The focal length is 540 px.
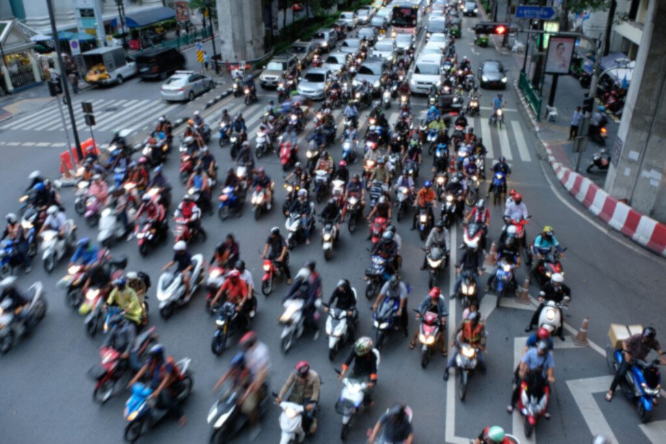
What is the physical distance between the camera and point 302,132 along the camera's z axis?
2530cm

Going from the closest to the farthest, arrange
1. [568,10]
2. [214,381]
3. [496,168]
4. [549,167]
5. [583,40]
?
[214,381], [496,168], [549,167], [568,10], [583,40]

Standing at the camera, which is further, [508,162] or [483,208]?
[508,162]

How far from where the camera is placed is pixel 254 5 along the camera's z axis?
3956cm

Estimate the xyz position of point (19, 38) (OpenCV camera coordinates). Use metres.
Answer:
(-19.77, -11.58, 34.03)

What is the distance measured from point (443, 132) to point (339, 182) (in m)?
5.48

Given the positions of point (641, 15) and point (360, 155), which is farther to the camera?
point (641, 15)

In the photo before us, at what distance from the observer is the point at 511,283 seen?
12.6 m

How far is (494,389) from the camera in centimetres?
989

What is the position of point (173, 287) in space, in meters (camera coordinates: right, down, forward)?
(-3.45, 1.42, 11.68)

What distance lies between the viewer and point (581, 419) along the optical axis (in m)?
9.20

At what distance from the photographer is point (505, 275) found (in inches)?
477

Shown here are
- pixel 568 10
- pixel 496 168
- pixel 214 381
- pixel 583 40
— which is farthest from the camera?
pixel 583 40

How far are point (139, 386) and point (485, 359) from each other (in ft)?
21.2

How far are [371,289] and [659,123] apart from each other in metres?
10.5

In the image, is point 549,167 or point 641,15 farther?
point 641,15

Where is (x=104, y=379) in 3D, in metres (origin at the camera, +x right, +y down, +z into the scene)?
(-3.96, 2.73, 9.34)

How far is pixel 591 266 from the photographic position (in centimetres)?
1426

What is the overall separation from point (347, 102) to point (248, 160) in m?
10.9

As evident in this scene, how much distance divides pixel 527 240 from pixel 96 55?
104 ft

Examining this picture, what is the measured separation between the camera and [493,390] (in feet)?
32.4

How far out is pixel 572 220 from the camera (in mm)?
16922

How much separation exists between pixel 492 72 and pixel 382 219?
23.1 m
